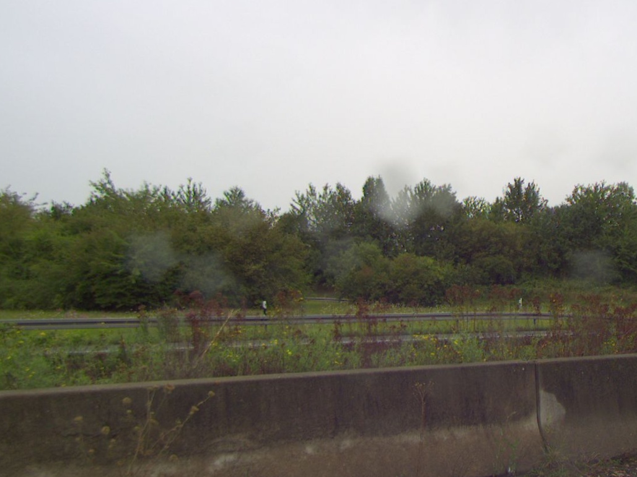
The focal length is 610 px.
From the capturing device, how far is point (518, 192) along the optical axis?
227 ft

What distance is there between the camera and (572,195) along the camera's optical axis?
63.6 meters

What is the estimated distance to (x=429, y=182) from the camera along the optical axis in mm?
62225

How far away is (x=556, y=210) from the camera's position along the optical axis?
60.0 m

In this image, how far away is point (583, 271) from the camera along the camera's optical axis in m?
58.7

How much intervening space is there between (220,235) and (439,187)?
39.7m

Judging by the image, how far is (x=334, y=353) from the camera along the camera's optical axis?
5.31 meters

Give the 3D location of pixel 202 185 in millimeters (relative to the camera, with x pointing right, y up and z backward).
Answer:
(-13857, 6121, -78614)

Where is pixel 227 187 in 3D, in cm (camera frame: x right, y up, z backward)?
(-1032, 566, -7456)

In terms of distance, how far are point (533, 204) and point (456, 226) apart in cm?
1044

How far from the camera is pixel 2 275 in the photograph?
35.1 m

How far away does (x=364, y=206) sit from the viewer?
6568 cm

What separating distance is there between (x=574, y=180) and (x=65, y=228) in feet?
161

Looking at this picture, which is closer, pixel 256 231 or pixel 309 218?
pixel 256 231

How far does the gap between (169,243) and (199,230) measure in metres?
1.72

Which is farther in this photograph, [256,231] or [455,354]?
[256,231]

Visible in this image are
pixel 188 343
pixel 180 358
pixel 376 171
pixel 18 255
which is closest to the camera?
pixel 180 358

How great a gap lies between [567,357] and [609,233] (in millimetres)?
61066

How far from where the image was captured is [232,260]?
35.3 m

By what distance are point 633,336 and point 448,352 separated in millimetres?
2222

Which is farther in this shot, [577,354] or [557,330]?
[557,330]

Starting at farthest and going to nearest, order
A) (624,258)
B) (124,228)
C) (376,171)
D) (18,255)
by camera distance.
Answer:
(376,171), (624,258), (18,255), (124,228)

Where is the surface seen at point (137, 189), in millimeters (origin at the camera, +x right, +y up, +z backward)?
(-11212, 2928, -41339)
